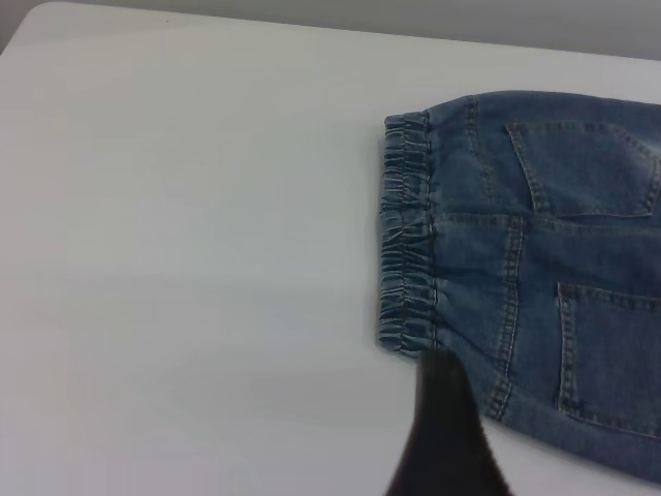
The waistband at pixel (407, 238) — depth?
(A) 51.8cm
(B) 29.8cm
(A)
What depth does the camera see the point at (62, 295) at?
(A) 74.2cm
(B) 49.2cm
(B)
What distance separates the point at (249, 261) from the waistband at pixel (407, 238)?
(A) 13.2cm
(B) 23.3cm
(A)
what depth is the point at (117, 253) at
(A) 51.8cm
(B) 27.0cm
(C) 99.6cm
(A)
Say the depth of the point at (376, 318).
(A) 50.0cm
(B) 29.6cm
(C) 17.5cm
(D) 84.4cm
(A)
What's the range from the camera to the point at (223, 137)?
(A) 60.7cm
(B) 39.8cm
(A)
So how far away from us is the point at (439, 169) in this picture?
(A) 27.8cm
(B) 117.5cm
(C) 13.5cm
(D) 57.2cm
(D)
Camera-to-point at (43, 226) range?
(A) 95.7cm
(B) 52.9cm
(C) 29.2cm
(B)
